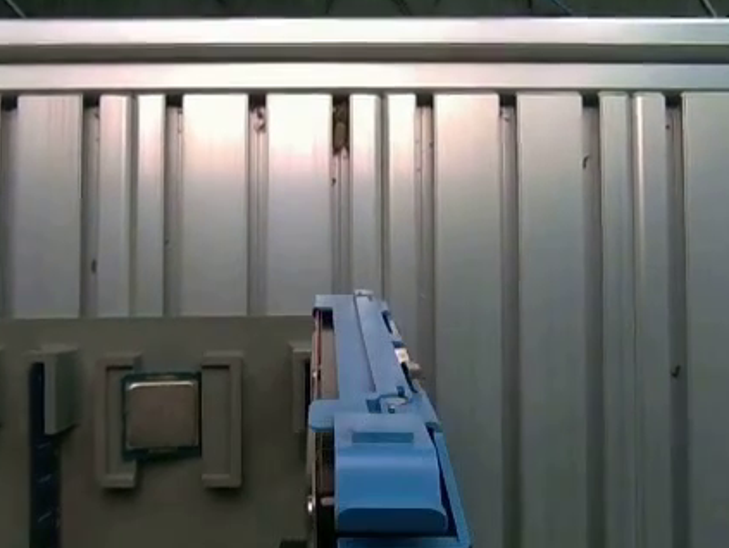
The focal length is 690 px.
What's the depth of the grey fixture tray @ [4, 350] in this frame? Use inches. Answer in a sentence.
The depth at the grey fixture tray @ [4, 350] is 11.8 inches.
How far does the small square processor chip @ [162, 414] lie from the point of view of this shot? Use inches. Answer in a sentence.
The distance between the lens and the small square processor chip @ [162, 414] is 11.7 inches.
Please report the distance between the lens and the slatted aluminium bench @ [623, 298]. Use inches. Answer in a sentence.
The depth of the slatted aluminium bench @ [623, 298] is 13.1 inches.
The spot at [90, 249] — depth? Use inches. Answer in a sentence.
Along the camera's viewing axis, the spot at [90, 249] is 12.5 inches out.
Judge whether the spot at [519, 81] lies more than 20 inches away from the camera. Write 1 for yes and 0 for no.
0
